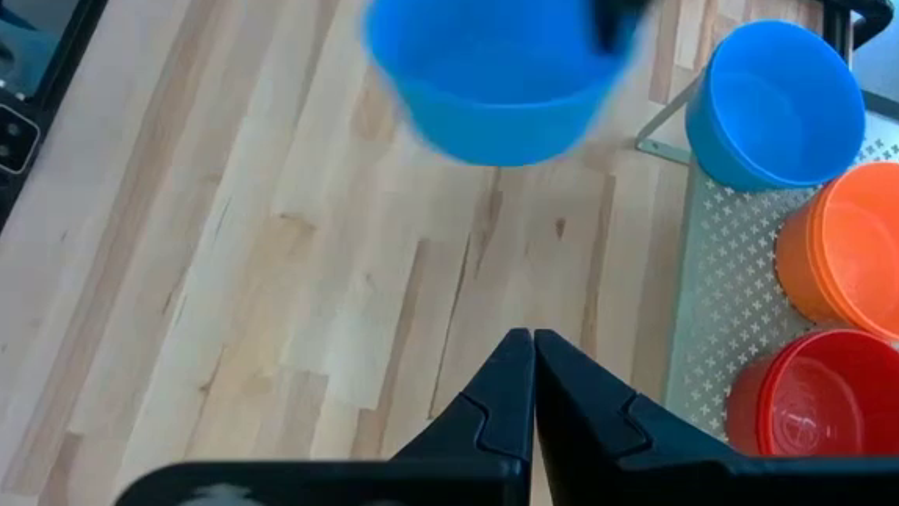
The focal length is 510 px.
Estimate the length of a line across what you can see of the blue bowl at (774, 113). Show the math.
Physical size ≈ 11.6 cm
Edge pixels: (689, 105), (863, 105)
Size in pixels = 863 - 689 = 174 px
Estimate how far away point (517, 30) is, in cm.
26.7
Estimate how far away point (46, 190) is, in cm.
41.3
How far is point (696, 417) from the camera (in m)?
0.339
